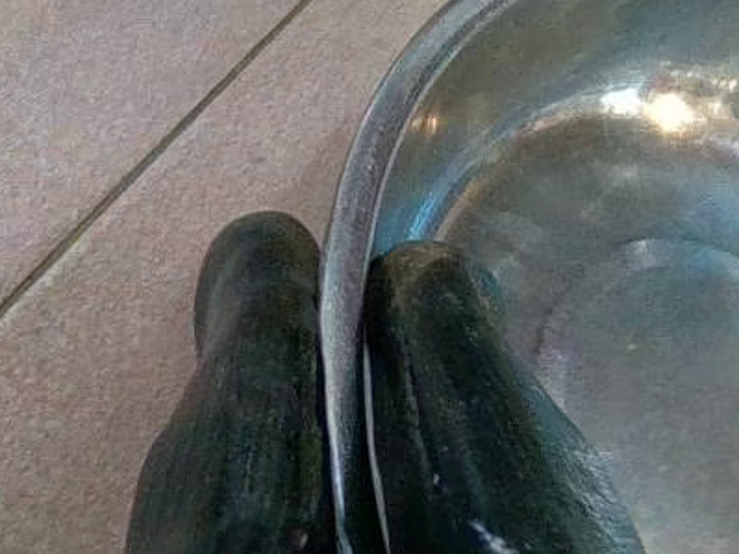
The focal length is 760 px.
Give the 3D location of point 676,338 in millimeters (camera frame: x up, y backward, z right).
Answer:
(-11, -141, 55)

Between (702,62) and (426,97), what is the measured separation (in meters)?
0.080

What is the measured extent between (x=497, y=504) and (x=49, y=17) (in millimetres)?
138

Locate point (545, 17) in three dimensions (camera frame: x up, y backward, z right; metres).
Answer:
(0.042, -0.122, 0.029)

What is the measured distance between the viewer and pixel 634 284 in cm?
14.3

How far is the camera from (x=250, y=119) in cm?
15.2

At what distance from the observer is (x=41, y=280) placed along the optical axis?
0.119 metres

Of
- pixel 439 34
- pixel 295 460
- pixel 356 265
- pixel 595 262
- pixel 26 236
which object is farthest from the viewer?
pixel 595 262

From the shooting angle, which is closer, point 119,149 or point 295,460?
point 295,460

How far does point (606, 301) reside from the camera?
5.50 inches

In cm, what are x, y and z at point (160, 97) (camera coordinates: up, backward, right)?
(3.7, -14.7, -4.3)

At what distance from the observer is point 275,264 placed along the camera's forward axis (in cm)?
8.2

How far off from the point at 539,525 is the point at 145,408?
2.96 inches

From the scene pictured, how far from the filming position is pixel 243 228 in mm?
97

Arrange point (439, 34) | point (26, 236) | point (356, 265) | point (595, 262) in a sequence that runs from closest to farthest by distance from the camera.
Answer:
point (356, 265)
point (439, 34)
point (26, 236)
point (595, 262)

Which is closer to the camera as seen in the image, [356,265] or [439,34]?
[356,265]

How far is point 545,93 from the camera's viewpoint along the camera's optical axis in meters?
0.140

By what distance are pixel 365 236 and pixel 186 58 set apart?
93mm

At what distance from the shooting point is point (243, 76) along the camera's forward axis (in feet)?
0.519

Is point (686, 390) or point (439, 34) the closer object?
point (439, 34)

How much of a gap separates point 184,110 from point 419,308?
0.092 m

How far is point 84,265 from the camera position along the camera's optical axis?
0.123 meters
